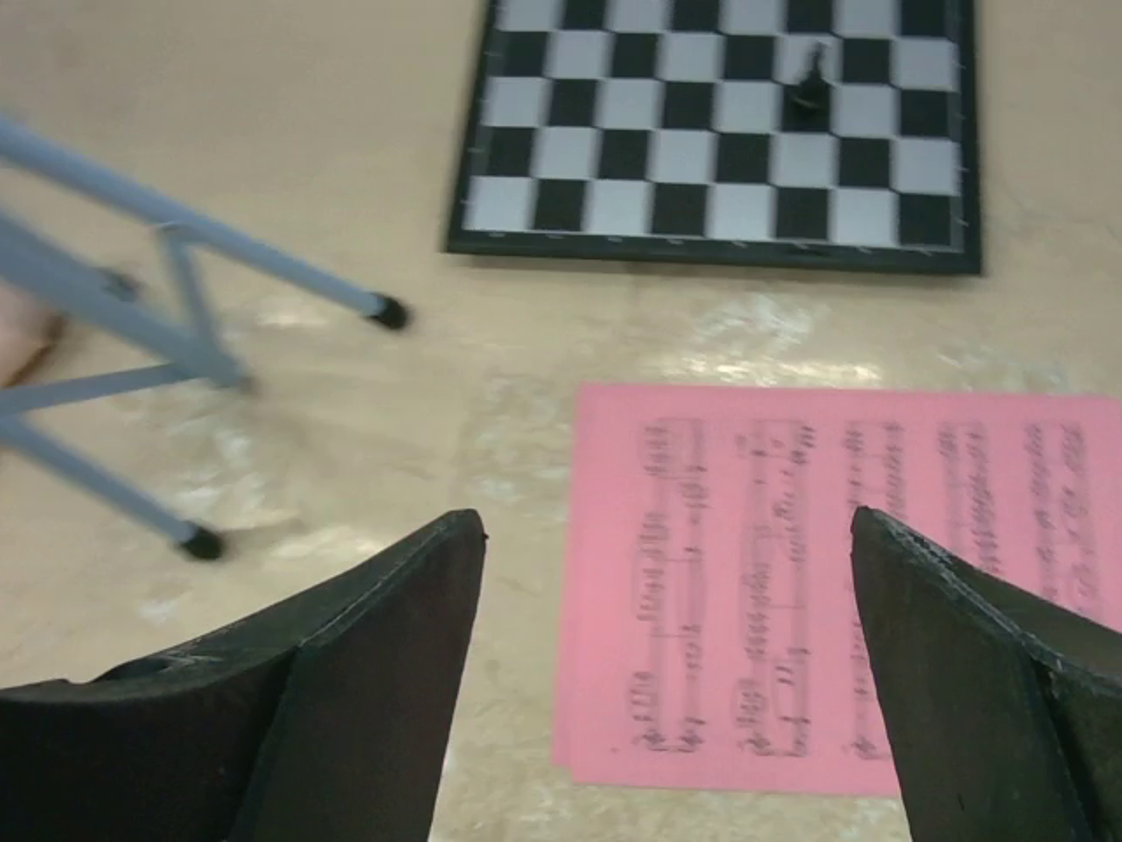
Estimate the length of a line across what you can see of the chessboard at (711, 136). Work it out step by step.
Physical span ~ 31.1 cm
Edges: (463, 136), (975, 136)
Span in pixels = 975 - 463 = 512 px
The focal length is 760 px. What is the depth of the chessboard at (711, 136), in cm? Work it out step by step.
Depth = focal length * physical span / span in pixels = 760 * 31.1 / 512 = 46.2 cm
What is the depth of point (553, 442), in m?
0.440
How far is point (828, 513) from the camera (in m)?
0.421
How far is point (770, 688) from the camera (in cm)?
40.1
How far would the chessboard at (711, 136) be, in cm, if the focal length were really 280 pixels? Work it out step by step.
Depth = focal length * physical span / span in pixels = 280 * 31.1 / 512 = 17.0 cm
